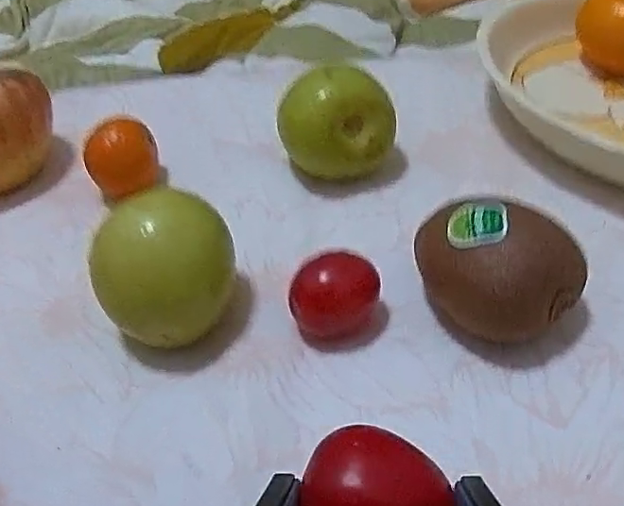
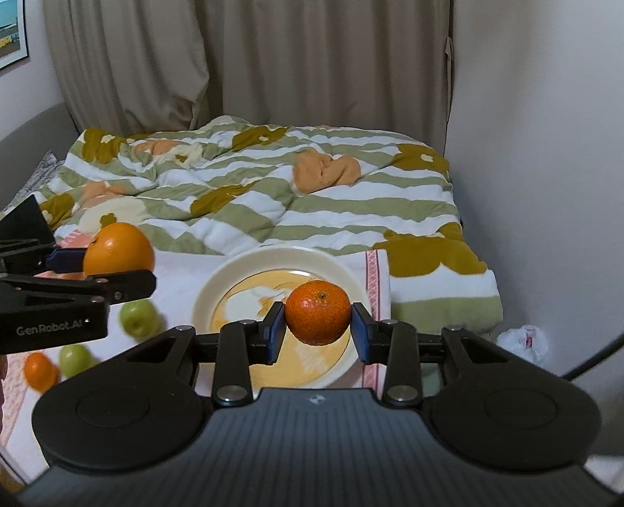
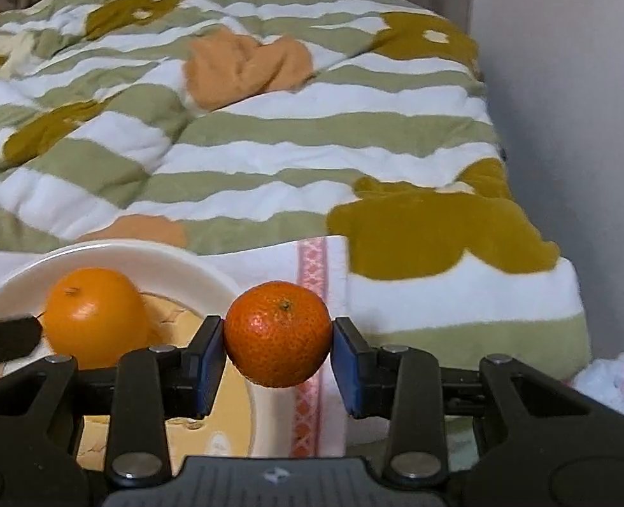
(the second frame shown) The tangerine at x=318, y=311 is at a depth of 5 inches.
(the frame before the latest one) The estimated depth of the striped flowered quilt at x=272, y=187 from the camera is 32 inches.
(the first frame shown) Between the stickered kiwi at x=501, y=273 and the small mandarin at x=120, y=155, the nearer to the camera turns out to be the stickered kiwi.
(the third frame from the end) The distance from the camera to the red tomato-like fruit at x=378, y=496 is 5 inches.
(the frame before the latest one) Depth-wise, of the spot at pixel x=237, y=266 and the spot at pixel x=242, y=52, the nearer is the spot at pixel x=237, y=266.
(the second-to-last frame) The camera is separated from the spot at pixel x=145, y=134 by 49 inches.
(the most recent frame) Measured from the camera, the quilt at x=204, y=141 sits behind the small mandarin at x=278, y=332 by 21 inches.
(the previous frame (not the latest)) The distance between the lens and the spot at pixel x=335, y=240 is 25 inches.
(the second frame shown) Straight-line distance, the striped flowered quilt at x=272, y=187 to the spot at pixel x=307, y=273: 19 inches.
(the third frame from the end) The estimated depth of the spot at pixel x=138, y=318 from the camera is 9 inches.
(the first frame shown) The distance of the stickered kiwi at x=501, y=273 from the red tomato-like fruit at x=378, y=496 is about 5 inches.
